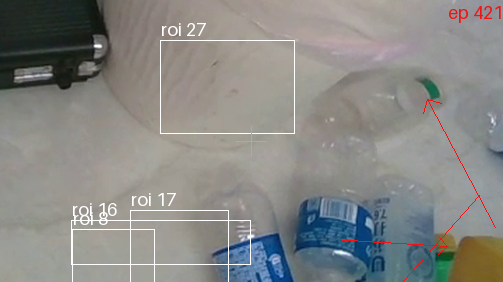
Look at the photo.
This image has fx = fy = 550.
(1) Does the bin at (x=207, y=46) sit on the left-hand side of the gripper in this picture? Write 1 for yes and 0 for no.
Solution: 0
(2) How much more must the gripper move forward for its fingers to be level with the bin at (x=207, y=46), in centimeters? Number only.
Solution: 27.4
